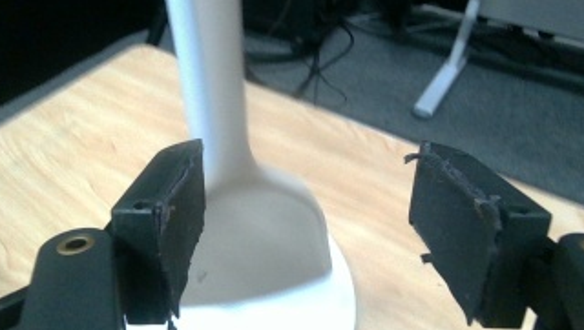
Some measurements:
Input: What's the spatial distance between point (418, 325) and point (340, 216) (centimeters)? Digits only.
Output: 12.1
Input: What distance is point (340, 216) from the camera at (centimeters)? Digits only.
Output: 40.6
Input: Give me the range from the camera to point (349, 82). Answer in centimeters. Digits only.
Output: 159.7
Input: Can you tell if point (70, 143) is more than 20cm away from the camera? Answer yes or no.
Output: yes
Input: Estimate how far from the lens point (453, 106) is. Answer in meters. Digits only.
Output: 1.495
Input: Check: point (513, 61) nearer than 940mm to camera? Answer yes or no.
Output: no
